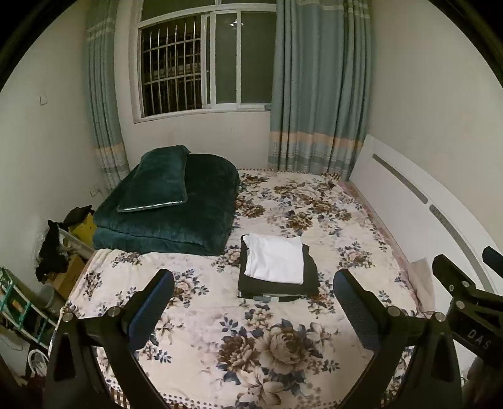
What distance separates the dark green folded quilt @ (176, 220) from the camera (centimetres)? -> 83.5 centimetres
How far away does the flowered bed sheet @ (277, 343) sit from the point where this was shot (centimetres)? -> 54.7 centimetres
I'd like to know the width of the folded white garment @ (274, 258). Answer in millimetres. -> 208 millimetres
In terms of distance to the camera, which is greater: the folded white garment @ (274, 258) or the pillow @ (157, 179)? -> the pillow
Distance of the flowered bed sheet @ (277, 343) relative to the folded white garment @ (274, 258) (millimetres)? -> 313 millimetres
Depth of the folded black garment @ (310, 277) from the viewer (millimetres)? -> 668 millimetres
